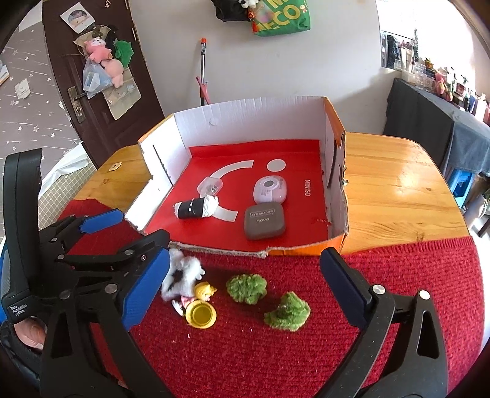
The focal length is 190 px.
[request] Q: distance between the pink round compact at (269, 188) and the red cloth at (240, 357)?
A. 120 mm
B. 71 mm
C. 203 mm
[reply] C
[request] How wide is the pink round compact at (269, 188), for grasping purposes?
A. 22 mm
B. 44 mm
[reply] B
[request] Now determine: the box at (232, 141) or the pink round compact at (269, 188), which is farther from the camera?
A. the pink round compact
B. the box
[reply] B
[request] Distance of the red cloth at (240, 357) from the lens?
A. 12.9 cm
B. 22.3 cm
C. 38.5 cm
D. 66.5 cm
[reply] A
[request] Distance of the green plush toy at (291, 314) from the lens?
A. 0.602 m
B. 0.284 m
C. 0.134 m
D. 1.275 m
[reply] C
